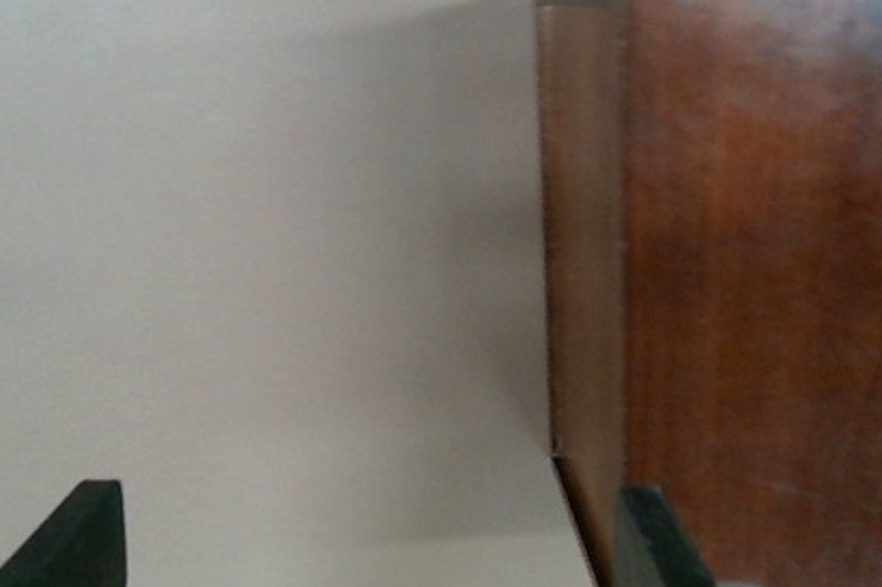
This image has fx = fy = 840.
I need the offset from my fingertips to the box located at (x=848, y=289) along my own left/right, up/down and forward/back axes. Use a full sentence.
In the tool frame, the box located at (x=848, y=289) is offset from the fingertips by 20.5 cm to the right, 0.9 cm up and 21.6 cm forward.
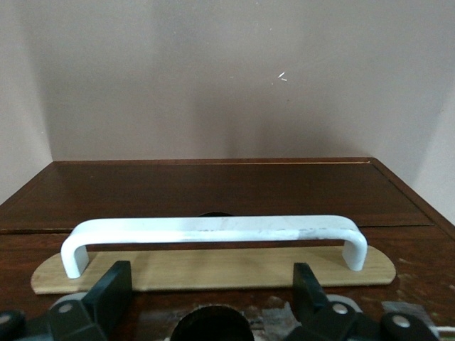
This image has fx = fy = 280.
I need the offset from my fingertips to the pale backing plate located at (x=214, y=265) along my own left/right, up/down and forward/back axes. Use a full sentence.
In the tool frame, the pale backing plate located at (x=214, y=265) is offset from the fingertips by 0.1 cm to the right, 0.7 cm up and 0.1 cm forward.
